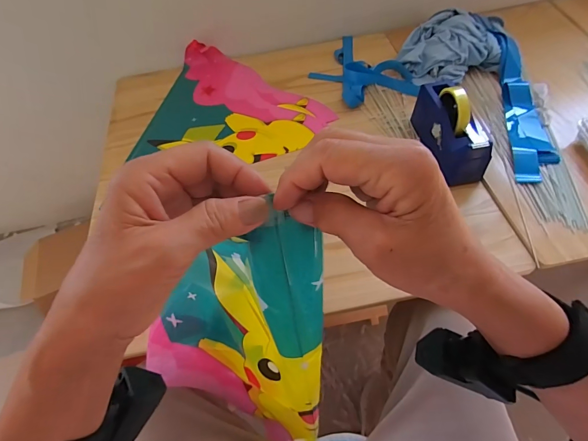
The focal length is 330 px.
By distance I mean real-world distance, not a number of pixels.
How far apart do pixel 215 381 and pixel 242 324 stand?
6.79 inches

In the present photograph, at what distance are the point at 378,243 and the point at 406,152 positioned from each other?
46mm

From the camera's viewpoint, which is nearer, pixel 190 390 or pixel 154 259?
pixel 154 259

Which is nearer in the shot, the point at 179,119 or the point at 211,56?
the point at 179,119

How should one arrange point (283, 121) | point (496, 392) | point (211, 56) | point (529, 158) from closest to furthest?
1. point (496, 392)
2. point (529, 158)
3. point (283, 121)
4. point (211, 56)

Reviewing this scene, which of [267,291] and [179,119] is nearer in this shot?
[267,291]

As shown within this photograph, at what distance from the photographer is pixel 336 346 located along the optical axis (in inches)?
38.72

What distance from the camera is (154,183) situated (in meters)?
0.178

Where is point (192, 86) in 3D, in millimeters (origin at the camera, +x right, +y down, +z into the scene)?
(-271, -359, 892)

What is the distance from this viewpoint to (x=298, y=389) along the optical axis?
1.307 ft

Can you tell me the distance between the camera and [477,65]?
2.698 feet

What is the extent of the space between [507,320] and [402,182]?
4.07 inches

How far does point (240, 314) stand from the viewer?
1.292 feet

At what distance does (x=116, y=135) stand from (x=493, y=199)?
85.1 centimetres

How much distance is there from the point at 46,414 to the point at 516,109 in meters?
0.904

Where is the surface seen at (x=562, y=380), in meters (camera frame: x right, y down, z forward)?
(0.157, 0.093, 0.196)

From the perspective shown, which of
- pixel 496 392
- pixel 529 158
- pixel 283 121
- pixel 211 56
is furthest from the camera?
pixel 211 56

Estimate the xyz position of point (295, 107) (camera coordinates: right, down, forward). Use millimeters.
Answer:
(4, -275, 813)

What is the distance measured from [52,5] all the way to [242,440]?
1.618 meters

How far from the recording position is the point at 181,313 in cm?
43.7

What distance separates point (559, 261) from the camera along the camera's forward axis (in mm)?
544

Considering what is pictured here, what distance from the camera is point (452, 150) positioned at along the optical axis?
1.995ft

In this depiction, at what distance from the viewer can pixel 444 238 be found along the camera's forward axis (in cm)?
16.7
